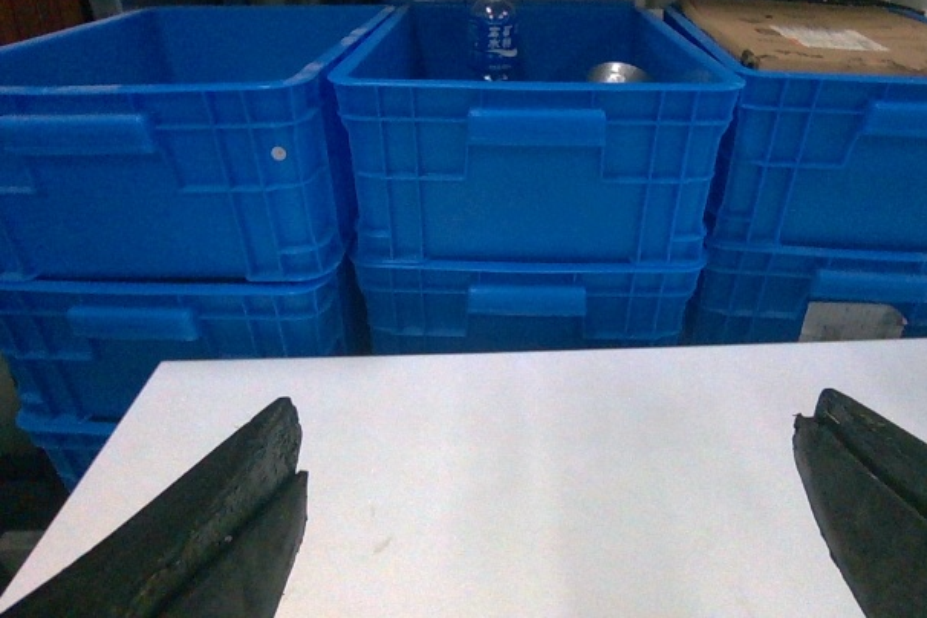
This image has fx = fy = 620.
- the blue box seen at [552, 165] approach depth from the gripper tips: 15.1 in
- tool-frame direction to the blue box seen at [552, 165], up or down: down
